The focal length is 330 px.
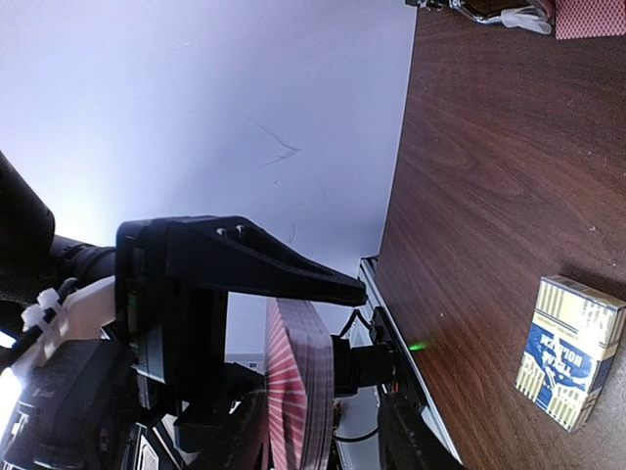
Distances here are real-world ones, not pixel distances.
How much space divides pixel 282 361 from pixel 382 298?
45.2 cm

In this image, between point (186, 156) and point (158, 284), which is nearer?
point (158, 284)

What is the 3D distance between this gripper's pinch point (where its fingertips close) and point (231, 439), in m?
0.034

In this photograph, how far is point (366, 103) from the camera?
47.0 centimetres

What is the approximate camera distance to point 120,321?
12.1 centimetres

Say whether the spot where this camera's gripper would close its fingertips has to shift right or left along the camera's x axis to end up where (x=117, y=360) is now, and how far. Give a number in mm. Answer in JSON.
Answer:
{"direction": "left", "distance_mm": 61}

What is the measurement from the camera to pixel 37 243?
0.407 ft

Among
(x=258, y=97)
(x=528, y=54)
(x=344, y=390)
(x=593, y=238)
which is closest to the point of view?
(x=593, y=238)

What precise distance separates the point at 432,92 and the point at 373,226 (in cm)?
28.0

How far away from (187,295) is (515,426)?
28.0 cm

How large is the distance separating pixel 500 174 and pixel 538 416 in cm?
20.7

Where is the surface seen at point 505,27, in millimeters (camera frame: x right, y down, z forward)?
(166, -181, 223)

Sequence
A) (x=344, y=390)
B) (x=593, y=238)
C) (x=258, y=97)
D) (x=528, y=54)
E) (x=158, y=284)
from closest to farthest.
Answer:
(x=158, y=284)
(x=593, y=238)
(x=528, y=54)
(x=344, y=390)
(x=258, y=97)

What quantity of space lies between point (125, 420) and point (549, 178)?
0.280m

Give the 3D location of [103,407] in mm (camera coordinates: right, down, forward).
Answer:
(-55, 45, 65)

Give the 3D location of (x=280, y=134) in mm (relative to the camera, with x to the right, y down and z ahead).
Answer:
(-57, -148, 484)

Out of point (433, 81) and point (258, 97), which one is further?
point (258, 97)

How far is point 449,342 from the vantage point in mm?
337

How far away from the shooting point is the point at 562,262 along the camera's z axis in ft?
0.626

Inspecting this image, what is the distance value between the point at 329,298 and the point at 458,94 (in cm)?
28.9

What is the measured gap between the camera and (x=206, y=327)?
0.162 m

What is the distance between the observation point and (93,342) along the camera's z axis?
84 mm

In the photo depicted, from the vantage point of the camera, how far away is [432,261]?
0.382m

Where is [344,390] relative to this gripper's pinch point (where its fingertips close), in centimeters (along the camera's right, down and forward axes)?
(3.5, 16.2, 32.9)

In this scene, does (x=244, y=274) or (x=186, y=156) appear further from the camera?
(x=186, y=156)

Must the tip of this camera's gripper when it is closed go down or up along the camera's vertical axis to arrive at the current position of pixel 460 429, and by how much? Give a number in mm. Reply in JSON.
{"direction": "down", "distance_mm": 161}

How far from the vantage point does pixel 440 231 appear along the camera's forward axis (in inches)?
14.32
